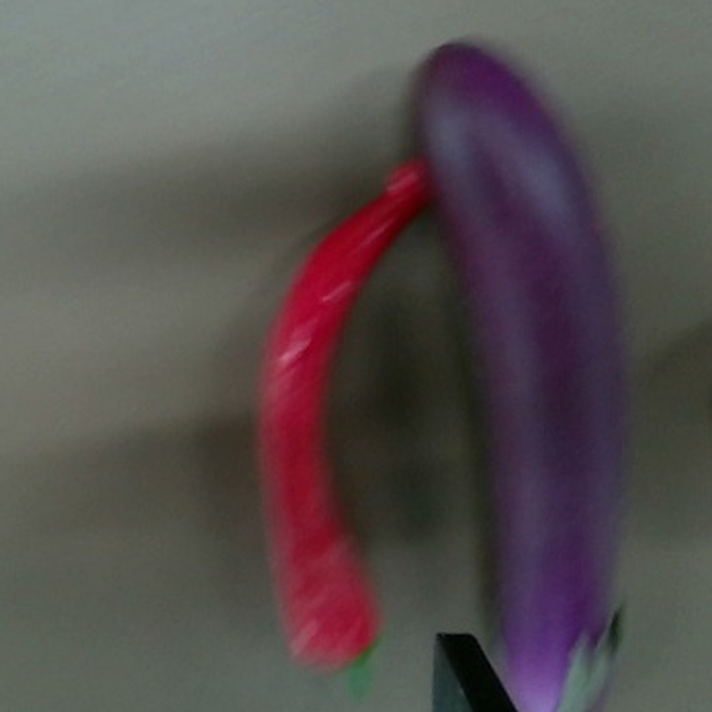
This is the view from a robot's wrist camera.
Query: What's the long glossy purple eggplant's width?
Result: approximately 39 millimetres
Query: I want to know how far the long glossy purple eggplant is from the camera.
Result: approximately 209 millimetres
